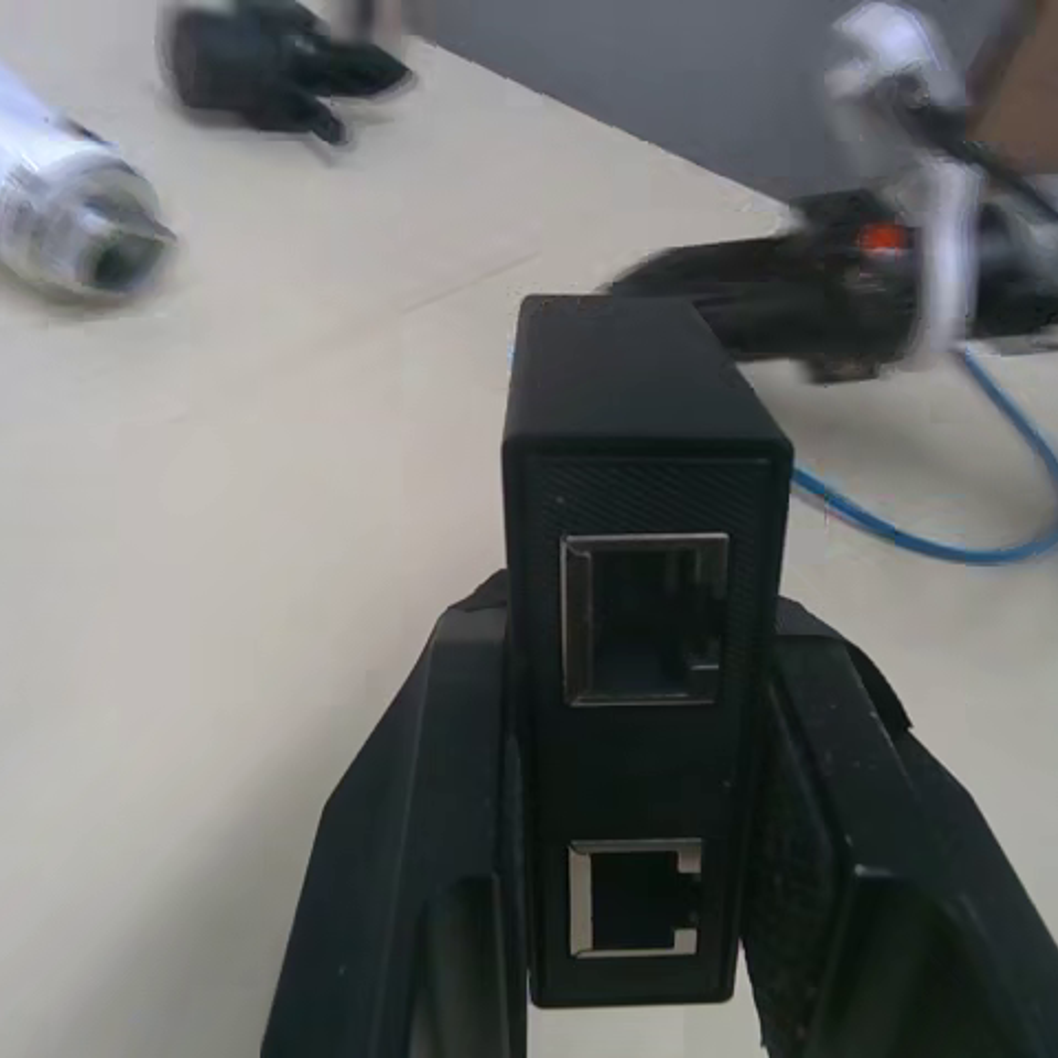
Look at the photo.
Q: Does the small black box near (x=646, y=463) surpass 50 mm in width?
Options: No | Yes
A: No
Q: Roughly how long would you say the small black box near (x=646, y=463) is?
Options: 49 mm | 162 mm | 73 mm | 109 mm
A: 73 mm
